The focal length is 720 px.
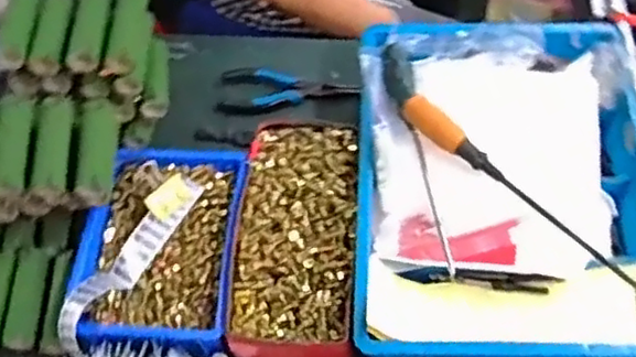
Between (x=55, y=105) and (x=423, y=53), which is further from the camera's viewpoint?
(x=423, y=53)

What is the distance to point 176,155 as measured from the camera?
2.372 feet

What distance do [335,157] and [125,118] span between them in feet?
0.73

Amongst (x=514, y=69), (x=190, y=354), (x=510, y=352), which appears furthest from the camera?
(x=514, y=69)

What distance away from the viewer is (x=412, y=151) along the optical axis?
0.69 m

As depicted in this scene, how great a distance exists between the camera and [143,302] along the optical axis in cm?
66.3

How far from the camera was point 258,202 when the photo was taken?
0.70 m

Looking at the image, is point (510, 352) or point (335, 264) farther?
point (335, 264)

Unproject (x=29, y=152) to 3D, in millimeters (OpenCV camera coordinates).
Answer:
(-262, -23, 656)

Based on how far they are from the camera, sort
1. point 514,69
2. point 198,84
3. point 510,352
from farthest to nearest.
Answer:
point 198,84
point 514,69
point 510,352

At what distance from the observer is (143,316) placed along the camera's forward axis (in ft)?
2.15

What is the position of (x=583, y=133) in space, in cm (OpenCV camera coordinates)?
(26.5, -4.5, 72.2)

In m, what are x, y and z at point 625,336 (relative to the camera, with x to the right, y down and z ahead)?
(0.269, 0.138, 0.631)

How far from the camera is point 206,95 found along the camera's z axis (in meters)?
0.84

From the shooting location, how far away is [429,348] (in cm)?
59.4

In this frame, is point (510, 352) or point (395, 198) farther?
point (395, 198)

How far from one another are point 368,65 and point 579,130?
221 millimetres

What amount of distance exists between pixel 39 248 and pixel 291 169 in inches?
10.21

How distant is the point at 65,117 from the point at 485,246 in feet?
1.32

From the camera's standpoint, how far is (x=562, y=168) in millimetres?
719

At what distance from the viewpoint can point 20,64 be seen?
2.265ft

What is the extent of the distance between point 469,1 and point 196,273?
55.47 inches

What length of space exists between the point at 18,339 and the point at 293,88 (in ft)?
1.29
